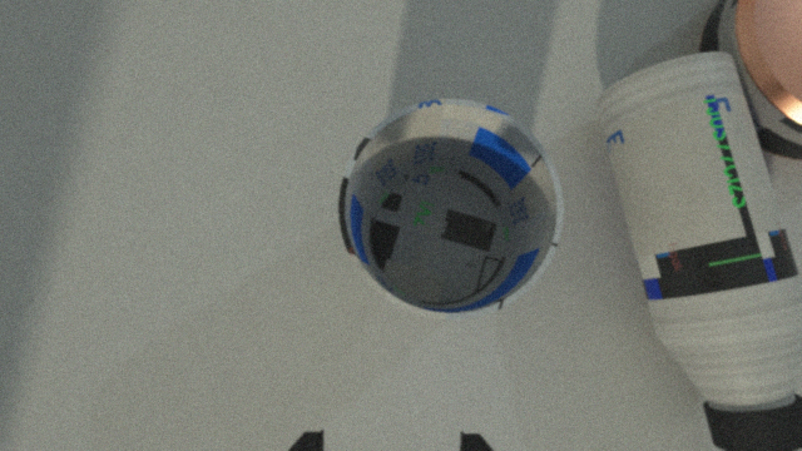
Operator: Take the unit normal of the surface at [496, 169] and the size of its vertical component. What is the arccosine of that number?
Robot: 87 deg.
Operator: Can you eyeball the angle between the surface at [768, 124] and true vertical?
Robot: 0 deg.
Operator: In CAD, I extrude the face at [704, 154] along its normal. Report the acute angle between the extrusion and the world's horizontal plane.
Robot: 77 deg.
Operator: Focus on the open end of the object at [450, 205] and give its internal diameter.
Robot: 0.059 m.
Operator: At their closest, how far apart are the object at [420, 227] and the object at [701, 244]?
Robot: 0.039 m.
